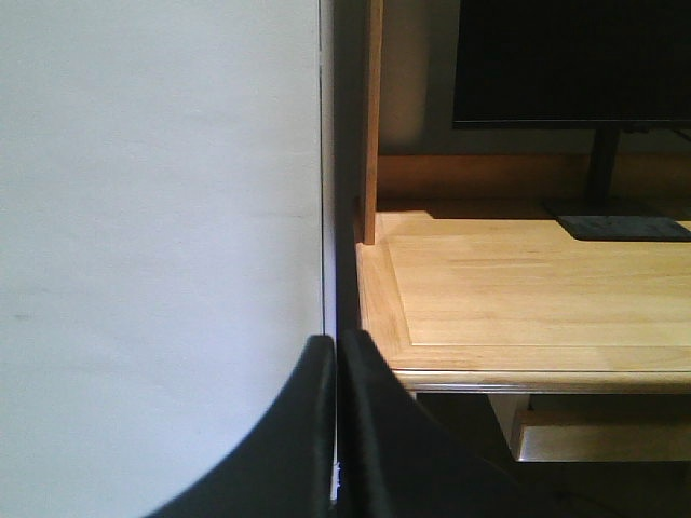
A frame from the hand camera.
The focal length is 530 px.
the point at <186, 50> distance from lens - 66.8 centimetres
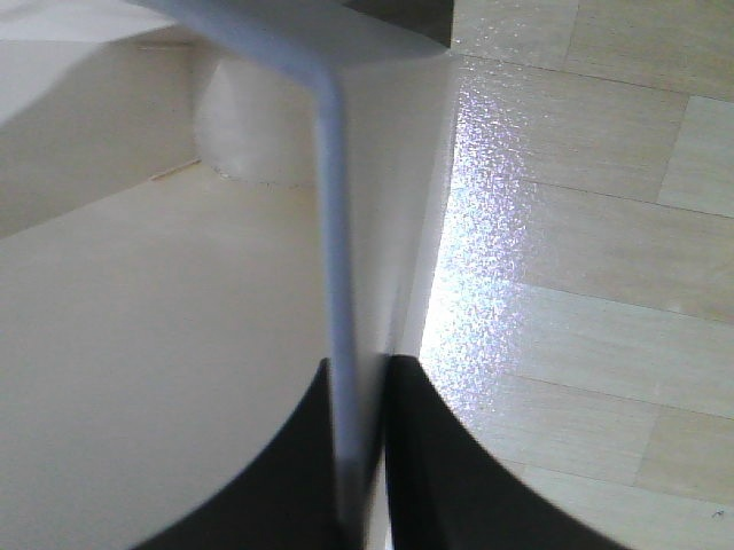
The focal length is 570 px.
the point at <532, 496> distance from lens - 7.0 centimetres
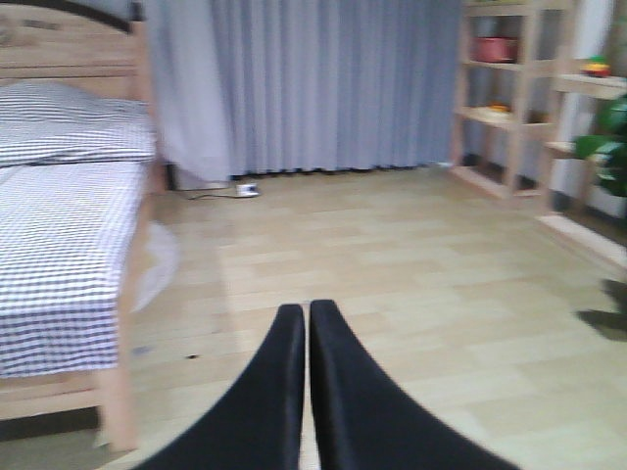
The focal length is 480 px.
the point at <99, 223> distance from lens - 139.6 centimetres
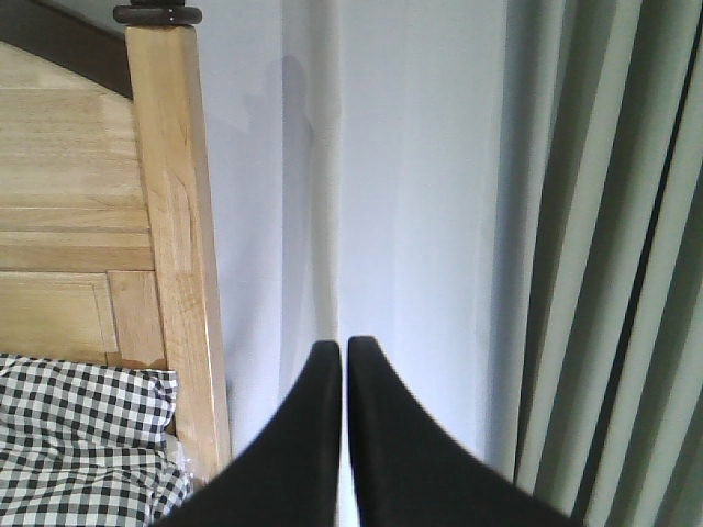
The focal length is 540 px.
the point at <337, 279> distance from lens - 74.2 centimetres
